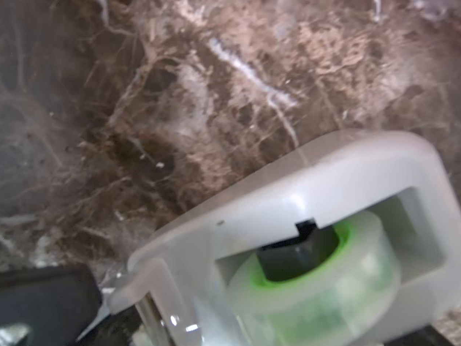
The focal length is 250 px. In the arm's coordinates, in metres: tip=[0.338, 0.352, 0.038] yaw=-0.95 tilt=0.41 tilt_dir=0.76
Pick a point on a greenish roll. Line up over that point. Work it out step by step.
Greenish roll: at (301, 316)
Going straight down, the gripper lands at: (265, 278)
Gap right in the picture ≈ 0.012 m
Gap up in the picture ≈ 0.020 m (as if seen from straight overhead; perspective puts the point's pixel below the landing spot)
Picture right, in the arm's axes = (cos(yaw), sin(yaw)) = (cos(-0.95), sin(-0.95)) = (0.582, -0.813)
Picture up, in the arm's axes = (-sin(yaw), cos(yaw)) = (0.813, 0.582)
Move = gap right * picture right + gap up * picture up = 0.012 * (0.582, -0.813) + 0.020 * (0.813, 0.582) = (0.023, 0.002) m
Goal = tip + move = (0.338, 0.352) + (0.023, 0.002) = (0.361, 0.354) m
Length of the move = sqrt(0.023^2 + 0.002^2) = 0.023 m
Lined up before moving (within 0.02 m)? 0.023 >= 0.02, so no
